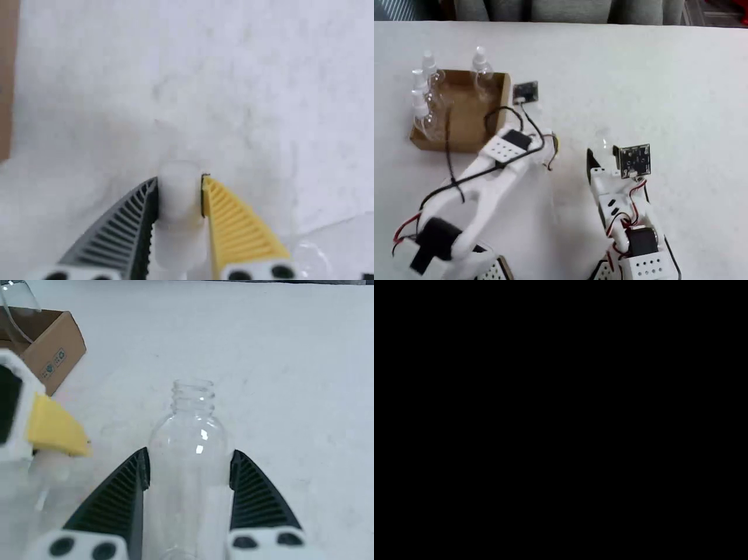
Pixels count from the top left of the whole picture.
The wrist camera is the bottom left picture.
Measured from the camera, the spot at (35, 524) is 7.6 inches away.
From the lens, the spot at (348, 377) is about 10.3 inches away.
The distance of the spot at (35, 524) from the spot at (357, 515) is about 9.1 inches.
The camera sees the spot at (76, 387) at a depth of 10.8 inches.
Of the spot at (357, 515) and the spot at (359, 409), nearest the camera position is the spot at (357, 515).
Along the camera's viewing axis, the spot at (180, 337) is 12.5 inches out.
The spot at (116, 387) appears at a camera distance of 10.7 inches.
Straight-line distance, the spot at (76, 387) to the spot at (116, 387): 1.7 inches.
